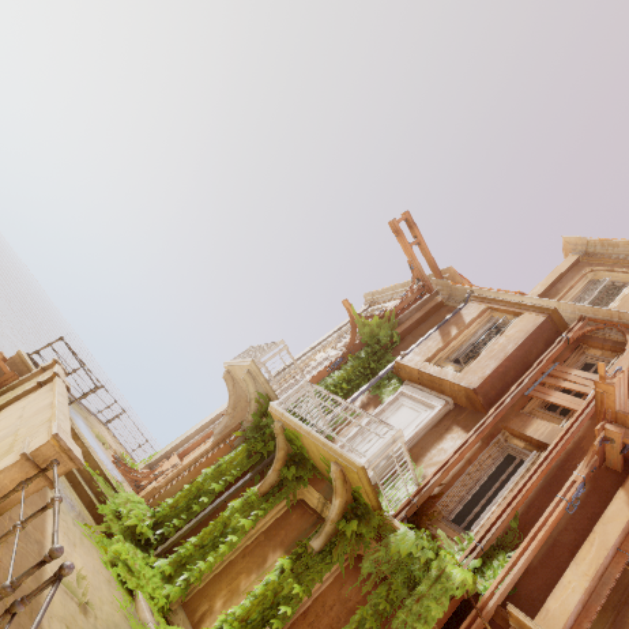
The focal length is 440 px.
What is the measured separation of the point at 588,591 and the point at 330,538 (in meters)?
4.62

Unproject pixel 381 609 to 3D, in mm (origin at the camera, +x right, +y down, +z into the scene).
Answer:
(1172, 5079, 7150)

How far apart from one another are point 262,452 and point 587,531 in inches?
308

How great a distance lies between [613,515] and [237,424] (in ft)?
37.1

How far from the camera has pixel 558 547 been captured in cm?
735

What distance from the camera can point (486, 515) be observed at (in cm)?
853

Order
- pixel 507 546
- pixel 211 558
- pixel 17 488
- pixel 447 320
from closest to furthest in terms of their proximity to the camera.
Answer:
pixel 17 488
pixel 507 546
pixel 211 558
pixel 447 320

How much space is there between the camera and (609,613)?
7.37 m

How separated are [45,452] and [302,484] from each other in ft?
20.7

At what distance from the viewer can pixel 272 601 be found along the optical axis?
808 centimetres

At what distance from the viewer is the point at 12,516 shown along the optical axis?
615cm

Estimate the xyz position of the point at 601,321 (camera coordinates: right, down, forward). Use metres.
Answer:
(8.03, 0.26, 11.66)

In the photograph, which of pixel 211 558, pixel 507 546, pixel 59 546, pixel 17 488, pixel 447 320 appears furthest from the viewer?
pixel 447 320

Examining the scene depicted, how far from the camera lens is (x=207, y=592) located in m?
9.20

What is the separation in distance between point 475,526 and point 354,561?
2539 millimetres

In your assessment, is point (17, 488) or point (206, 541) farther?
point (206, 541)

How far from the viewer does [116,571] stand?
8405 millimetres

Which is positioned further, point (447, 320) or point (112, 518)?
point (447, 320)

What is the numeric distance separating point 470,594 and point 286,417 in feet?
16.9

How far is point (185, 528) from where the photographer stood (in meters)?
10.4

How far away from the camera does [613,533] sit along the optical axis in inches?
274

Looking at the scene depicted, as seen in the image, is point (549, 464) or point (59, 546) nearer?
point (59, 546)

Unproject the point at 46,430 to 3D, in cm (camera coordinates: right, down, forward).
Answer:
(-340, 152, 575)
